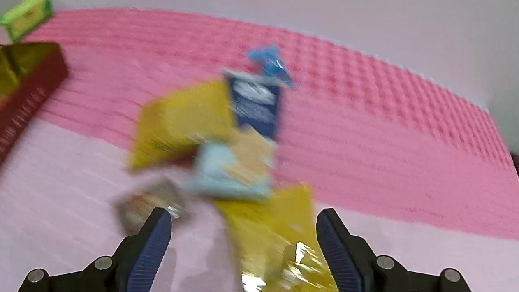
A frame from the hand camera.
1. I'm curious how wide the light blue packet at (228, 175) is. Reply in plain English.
Close to 56mm.
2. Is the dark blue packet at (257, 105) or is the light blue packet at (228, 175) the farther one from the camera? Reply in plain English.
The dark blue packet, I'd say.
